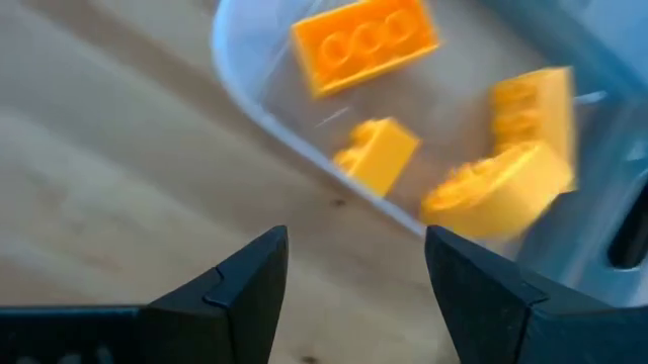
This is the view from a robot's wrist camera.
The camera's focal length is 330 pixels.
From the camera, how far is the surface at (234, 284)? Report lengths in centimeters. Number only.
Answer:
6.7
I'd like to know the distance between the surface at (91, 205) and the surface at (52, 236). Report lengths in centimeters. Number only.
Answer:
2.2
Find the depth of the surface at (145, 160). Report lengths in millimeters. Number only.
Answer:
158
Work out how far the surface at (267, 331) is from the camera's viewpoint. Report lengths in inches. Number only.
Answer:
3.2
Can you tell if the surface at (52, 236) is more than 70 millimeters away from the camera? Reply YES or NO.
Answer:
YES
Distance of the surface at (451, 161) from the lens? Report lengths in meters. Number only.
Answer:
0.196
